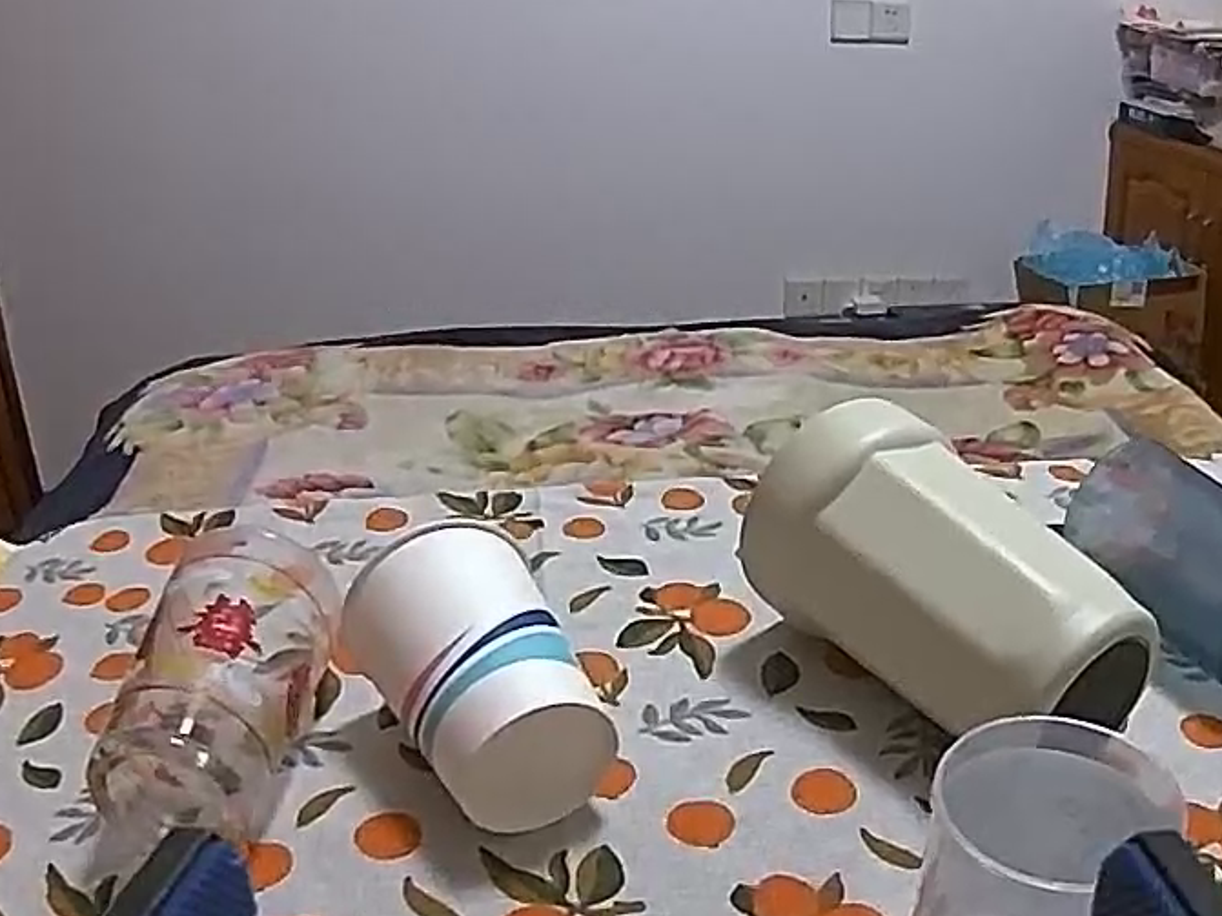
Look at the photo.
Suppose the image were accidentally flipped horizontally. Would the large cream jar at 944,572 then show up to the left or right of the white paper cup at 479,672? left
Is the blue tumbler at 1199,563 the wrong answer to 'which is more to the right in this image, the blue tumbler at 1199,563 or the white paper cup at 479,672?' no
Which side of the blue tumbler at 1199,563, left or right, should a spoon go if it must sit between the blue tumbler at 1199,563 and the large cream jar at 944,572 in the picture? left
